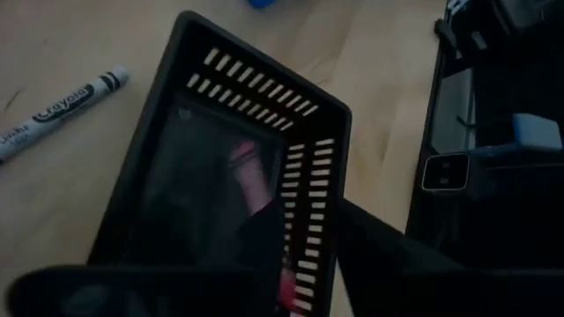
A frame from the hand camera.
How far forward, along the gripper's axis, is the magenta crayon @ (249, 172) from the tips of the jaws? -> 8.1 centimetres
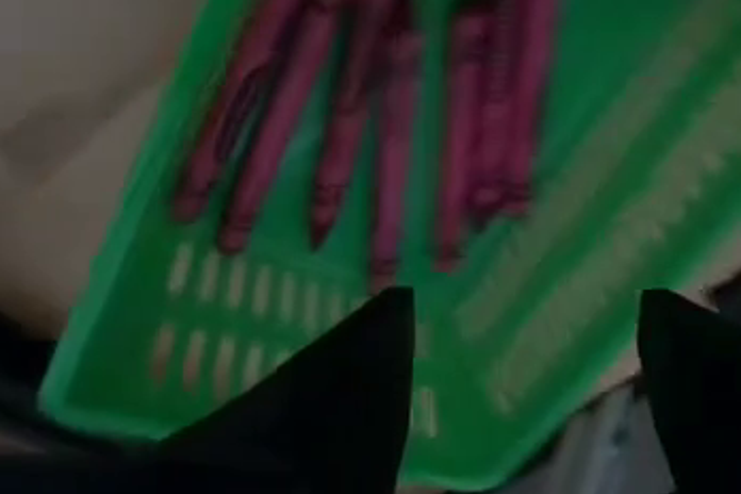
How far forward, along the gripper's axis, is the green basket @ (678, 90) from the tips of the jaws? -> 6.7 centimetres
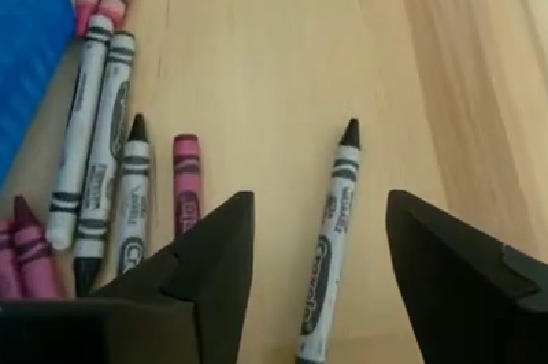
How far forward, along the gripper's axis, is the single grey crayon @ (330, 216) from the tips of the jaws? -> 2.8 centimetres
